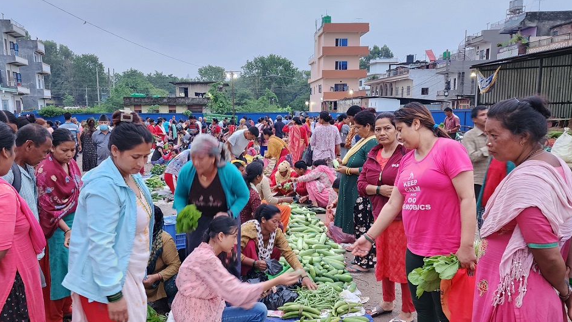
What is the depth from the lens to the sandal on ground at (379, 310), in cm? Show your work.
Opposite edges: (370, 316), (391, 310)
Actual size across the line of sight ≈ 23.0 cm
Apparent size = sqrt((391 - 370)^2 + (316 - 310)^2) = 22 px
Focal length ≈ 390 px
Depth = focal length * actual size / apparent size = 390 * 23.0 / 22 = 407.7 cm
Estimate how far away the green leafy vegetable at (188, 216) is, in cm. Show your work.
Opposite edges: (188, 204), (188, 232)
Actual size across the line of sight ≈ 24.5 cm
Apparent size = 232 - 204 = 28 px
Depth = focal length * actual size / apparent size = 390 * 24.5 / 28 = 341.2 cm
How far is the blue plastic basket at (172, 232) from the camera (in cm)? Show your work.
Opposite edges: (165, 215), (183, 248)
Actual size across the line of sight ≈ 43.7 cm
Apparent size = sqrt((183 - 165)^2 + (248 - 215)^2) = 38 px
Depth = focal length * actual size / apparent size = 390 * 43.7 / 38 = 448.5 cm
